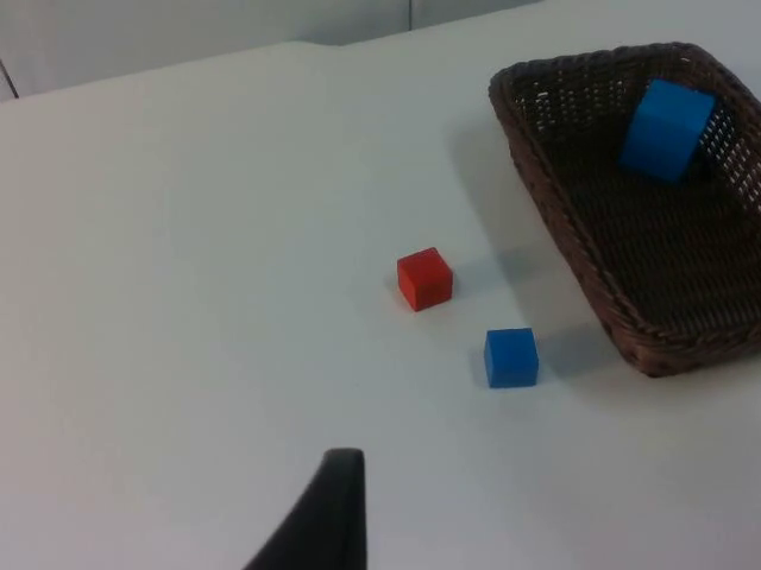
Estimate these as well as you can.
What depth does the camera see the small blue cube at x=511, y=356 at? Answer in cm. Estimated at 45.2 cm.
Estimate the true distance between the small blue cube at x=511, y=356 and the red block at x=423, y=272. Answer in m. My estimate is 0.088 m.
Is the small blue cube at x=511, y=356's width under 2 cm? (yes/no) No
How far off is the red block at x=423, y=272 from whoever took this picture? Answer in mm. Its depth is about 498 mm.
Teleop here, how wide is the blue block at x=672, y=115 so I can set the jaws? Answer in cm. Somewhere near 4.8 cm.
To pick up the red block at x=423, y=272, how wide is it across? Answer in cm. About 4.0 cm, judging by the image.
